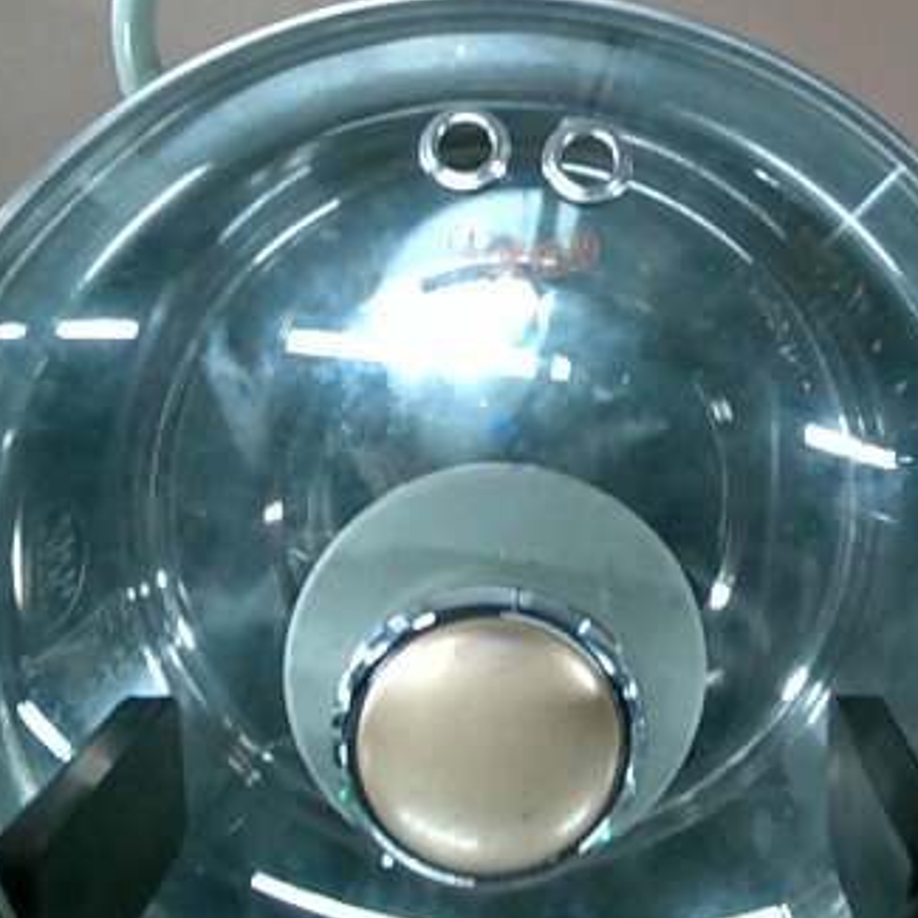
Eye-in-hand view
Q: does the tan knob fall within 1.1 inches of gripper tips
A: Yep
